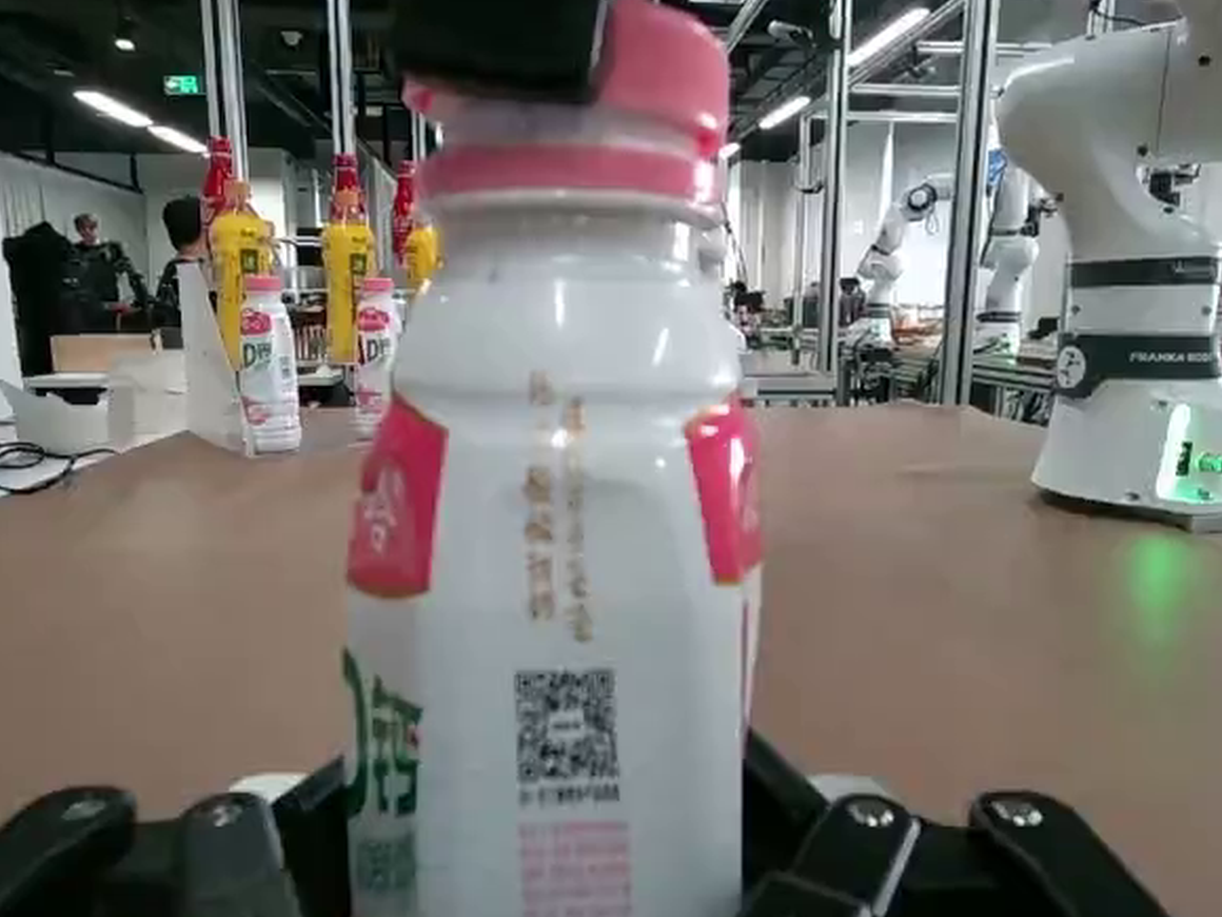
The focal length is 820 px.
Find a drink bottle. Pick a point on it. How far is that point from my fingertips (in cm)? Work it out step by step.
Where the fingertips would meet: at (577, 715), depth ≈ 15.6 cm
Drink bottle: at (565, 629), depth ≈ 9.5 cm
Forward = object depth − fingertip depth = 9.5 − 15.6 = -6.1 cm
Right of the fingertips ≈ 0.2 cm
Down from the fingertips ≈ -3.0 cm
Distance = √(forward² + right² + down²) = √((-6.1)² + 0.2² + (-3.0)²) = 6.8 cm
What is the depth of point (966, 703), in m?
0.35
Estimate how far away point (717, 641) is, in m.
0.10
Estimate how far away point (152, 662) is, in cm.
39.3
